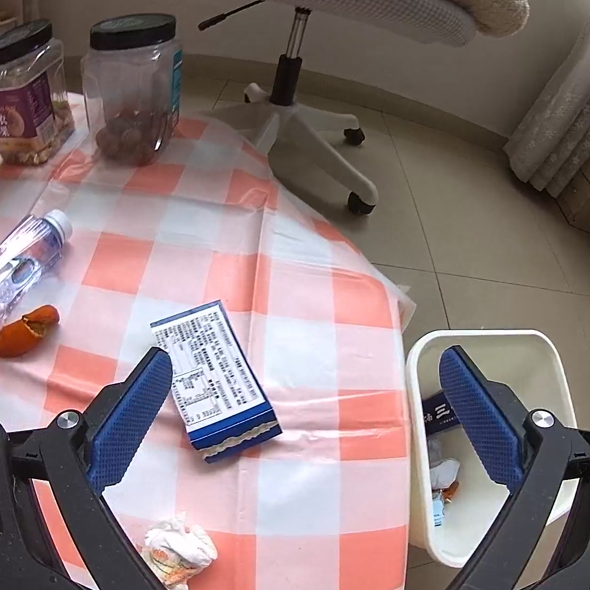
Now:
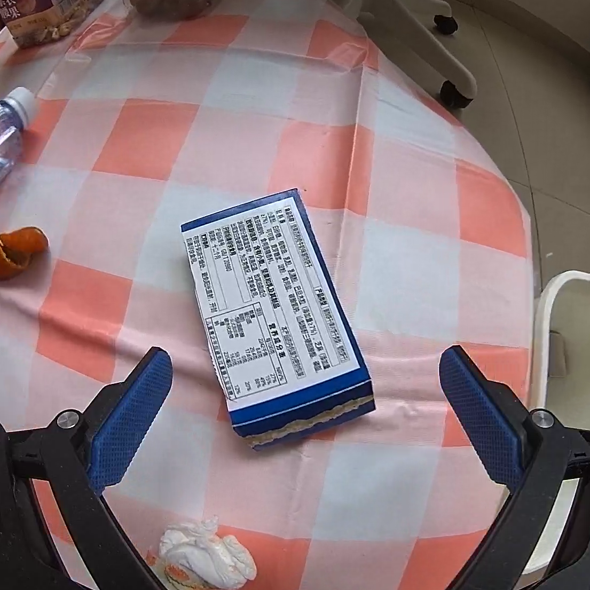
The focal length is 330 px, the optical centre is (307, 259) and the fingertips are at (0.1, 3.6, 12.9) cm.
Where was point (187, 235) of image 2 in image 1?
[154, 330]
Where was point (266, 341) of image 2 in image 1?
[207, 389]
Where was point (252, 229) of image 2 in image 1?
[194, 325]
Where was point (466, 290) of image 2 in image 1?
[342, 356]
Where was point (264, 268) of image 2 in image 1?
[203, 348]
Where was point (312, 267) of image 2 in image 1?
[232, 346]
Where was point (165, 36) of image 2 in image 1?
[125, 180]
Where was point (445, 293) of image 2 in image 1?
[326, 359]
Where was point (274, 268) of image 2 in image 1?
[209, 348]
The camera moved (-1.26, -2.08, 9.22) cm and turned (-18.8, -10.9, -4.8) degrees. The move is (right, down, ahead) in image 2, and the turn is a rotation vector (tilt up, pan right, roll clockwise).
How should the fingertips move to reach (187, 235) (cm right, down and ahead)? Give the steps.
Match in image 1: (154, 330)
Lens distortion: too large to triangulate
Depth ≈ 14.0 cm
Right of the camera ≈ -5.4 cm
Down from the camera ≈ -1.1 cm
From the fingertips = (right, down, depth) − fingertips = (-5.4, -1.1, 14.0) − (0.1, 3.6, 12.9) = (-5.5, -4.7, 1.1) cm
Would the fingertips close on that exact spot? no
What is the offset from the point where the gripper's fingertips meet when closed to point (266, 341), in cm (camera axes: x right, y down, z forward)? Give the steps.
Match in image 1: (207, 389)
Lens distortion: too large to triangulate
Depth ≈ 12.6 cm
Right of the camera = (x − centre x) × depth / focal length = (266 − 307) × 12.6 / 330 = -1.6 cm
Down from the camera = (y − centre y) × depth / focal length = (341 − 259) × 12.6 / 330 = 3.1 cm
From the fingertips = (right, down, depth) − fingertips = (-1.6, 3.1, 12.6) − (0.1, 3.6, 12.9) = (-1.7, -0.5, -0.3) cm
Would the fingertips close on that exact spot? yes
